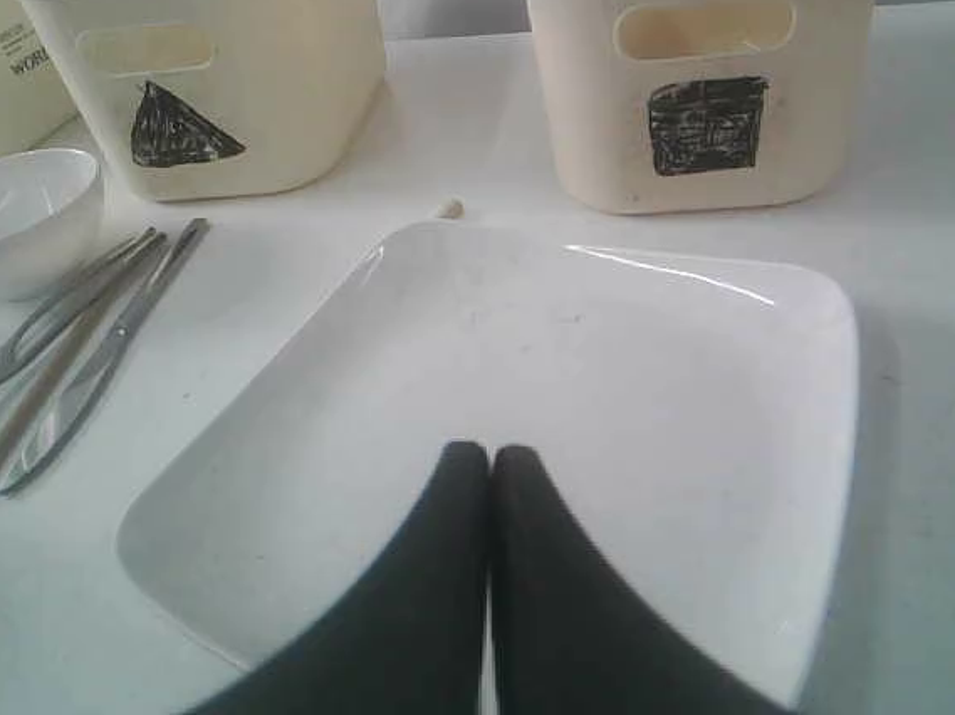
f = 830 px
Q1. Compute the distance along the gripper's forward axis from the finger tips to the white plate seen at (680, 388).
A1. 19.7 cm

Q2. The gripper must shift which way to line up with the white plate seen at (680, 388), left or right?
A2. right

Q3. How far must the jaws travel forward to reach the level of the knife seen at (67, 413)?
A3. 24.7 cm

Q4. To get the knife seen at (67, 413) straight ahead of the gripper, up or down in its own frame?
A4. down

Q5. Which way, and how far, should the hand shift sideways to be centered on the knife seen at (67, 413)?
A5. left by 19.6 cm

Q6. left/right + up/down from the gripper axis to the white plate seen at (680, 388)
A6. right by 8.0 cm / down by 8.8 cm

